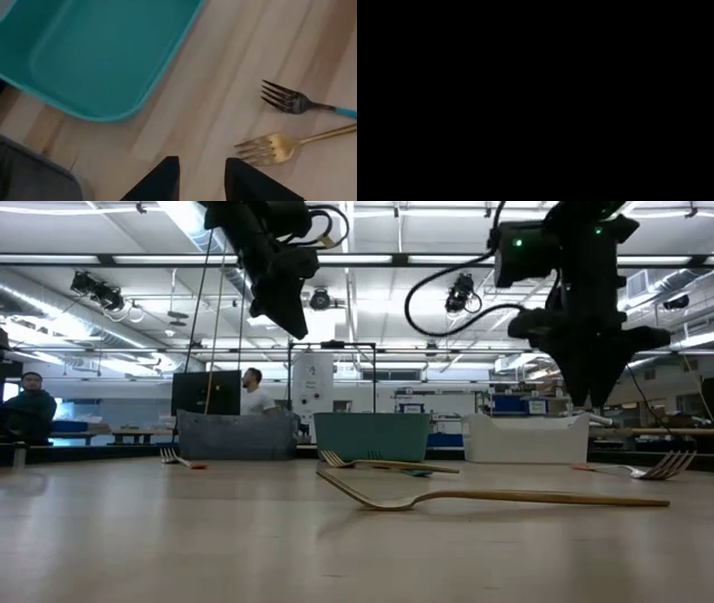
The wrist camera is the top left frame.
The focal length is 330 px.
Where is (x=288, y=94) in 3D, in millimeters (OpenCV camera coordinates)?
(104, -5, 316)

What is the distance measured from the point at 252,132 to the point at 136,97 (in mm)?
113

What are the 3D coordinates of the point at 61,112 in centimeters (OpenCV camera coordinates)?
(-10.8, 1.1, 30.4)

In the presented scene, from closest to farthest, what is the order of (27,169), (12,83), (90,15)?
(12,83), (27,169), (90,15)

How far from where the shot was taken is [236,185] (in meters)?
0.090

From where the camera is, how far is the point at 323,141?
0.308 m

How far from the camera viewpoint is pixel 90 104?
0.992 feet

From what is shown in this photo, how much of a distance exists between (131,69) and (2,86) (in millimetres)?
119

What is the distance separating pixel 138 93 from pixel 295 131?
151 mm

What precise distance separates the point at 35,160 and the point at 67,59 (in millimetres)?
97

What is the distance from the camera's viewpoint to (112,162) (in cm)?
29.4

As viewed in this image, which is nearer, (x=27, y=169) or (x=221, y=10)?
(x=27, y=169)

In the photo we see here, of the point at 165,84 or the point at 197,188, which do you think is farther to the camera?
the point at 165,84

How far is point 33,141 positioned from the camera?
0.970ft

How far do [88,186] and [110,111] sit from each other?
69 mm

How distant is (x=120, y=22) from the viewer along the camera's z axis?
326mm

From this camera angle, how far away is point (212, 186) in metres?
0.293

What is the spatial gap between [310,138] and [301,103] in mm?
34

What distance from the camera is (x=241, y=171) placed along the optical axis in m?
0.092

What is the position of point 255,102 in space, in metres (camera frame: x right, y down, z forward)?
(0.073, 0.002, 0.315)

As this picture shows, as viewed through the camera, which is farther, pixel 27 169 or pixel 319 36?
pixel 319 36

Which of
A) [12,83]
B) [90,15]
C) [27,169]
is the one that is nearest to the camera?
[12,83]

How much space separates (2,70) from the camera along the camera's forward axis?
0.246 meters
